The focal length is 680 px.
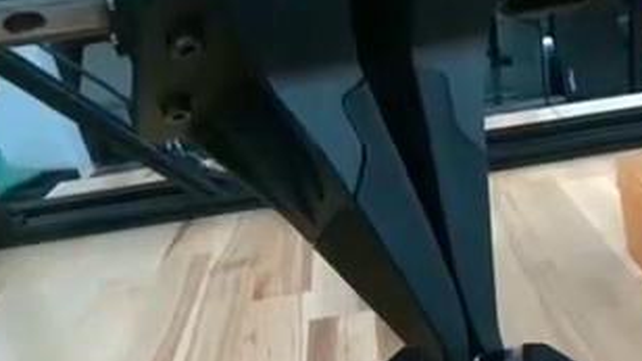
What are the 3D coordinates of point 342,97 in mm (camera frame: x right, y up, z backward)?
(4, 14, -114)

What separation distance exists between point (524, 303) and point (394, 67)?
335 millimetres

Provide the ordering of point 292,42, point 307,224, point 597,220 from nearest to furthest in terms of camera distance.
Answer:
point 292,42 < point 307,224 < point 597,220

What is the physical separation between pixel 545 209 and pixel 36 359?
39.8 centimetres

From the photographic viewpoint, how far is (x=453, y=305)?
0.114 meters

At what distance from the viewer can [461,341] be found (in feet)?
0.370

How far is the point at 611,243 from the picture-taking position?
1.553ft

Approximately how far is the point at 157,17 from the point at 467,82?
0.053 metres

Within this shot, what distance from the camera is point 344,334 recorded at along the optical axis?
432 mm

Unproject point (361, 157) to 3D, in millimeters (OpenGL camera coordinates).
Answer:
(7, 4, -114)

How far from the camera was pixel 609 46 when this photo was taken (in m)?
3.315

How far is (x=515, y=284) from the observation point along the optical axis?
44.7cm

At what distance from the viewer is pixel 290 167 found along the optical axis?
0.129 meters

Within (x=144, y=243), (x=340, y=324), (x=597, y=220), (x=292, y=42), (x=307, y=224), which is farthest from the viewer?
(x=144, y=243)

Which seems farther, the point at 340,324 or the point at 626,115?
the point at 626,115

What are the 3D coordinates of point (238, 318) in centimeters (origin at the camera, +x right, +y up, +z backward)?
(-5.6, -9.7, -47.9)

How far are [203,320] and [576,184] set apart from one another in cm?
34.2

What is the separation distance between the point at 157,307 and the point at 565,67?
3.416 meters

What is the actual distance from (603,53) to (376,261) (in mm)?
3607

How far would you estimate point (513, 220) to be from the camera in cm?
54.2

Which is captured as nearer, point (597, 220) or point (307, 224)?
point (307, 224)

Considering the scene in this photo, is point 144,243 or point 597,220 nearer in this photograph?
point 597,220

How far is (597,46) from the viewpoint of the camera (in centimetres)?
337.6
